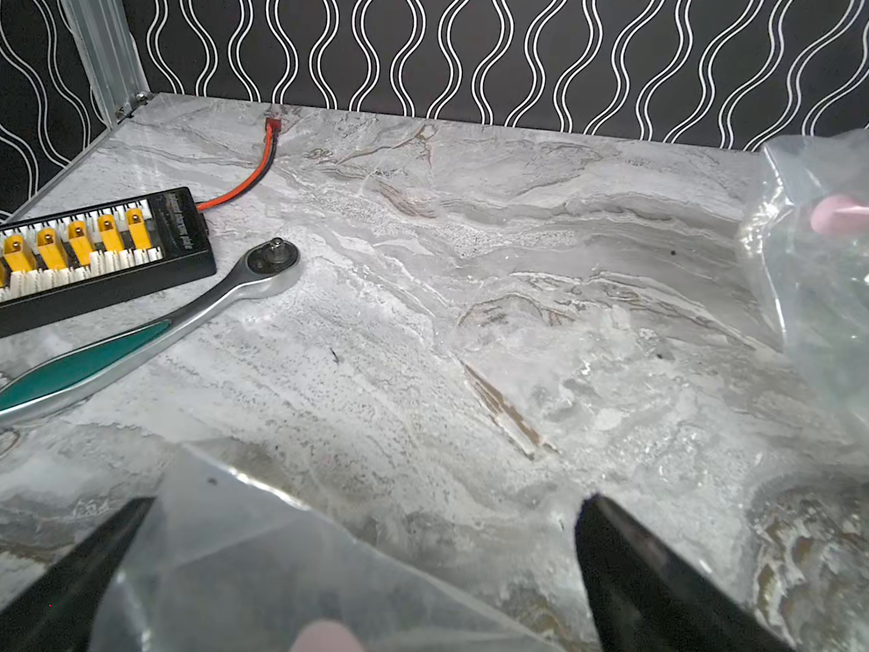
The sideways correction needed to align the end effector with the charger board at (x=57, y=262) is 6.4 inches left.
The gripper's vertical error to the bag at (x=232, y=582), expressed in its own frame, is 2.4 inches down.
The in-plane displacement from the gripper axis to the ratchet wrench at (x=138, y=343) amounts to 4.3 inches left and 1.1 inches down.
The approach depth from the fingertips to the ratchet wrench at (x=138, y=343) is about 4.1 inches.
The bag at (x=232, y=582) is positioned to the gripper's left.
